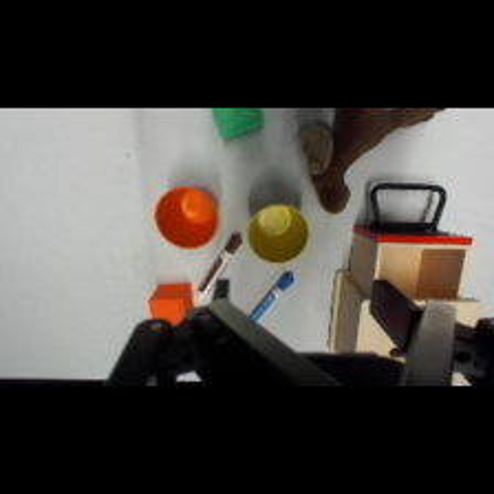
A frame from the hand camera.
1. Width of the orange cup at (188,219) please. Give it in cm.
9.0 centimeters
